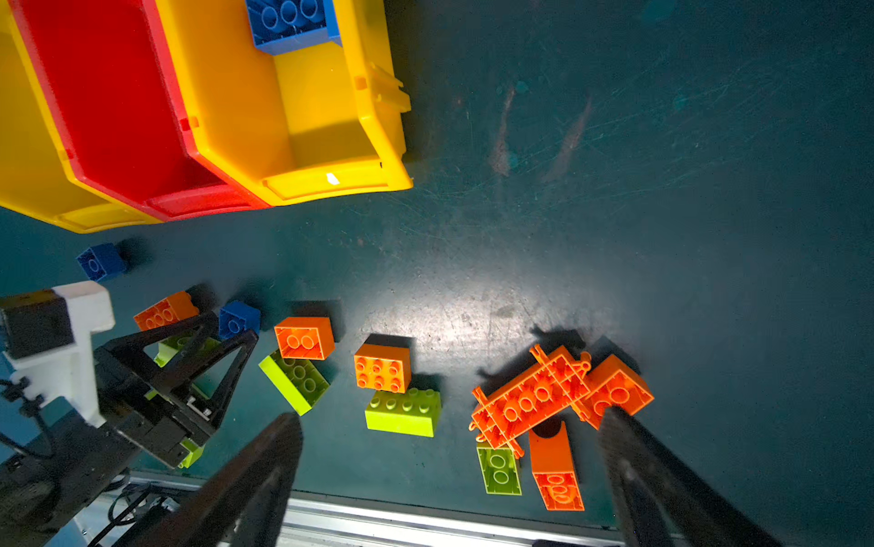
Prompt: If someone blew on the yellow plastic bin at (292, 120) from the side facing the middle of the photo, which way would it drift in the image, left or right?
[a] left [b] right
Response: a

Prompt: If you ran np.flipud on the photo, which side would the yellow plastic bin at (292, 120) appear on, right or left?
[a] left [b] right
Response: a

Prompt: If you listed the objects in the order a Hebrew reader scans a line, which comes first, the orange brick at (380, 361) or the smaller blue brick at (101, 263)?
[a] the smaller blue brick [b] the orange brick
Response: b

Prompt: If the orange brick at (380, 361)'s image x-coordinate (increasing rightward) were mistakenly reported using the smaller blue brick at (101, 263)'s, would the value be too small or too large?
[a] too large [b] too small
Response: b

